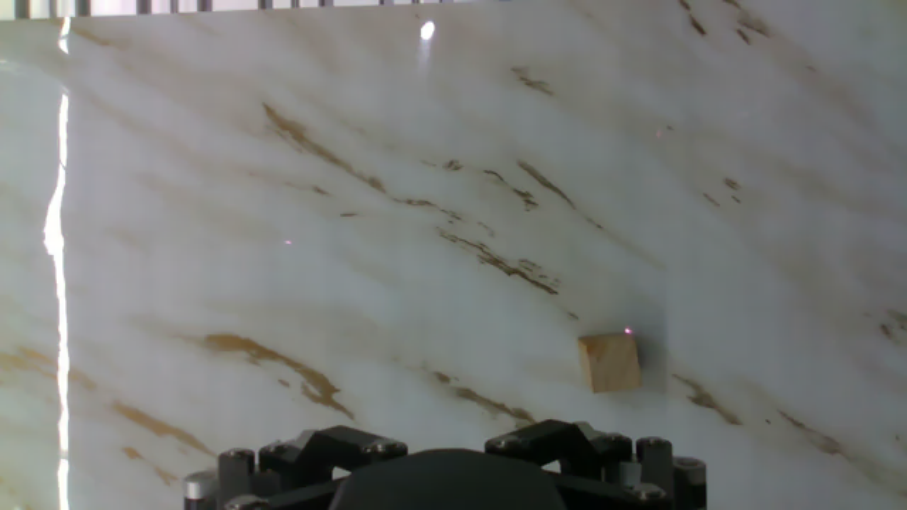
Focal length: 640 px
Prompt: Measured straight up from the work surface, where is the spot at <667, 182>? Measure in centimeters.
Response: approximately 0.0 centimetres

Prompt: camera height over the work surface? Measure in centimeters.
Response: approximately 42.1 centimetres

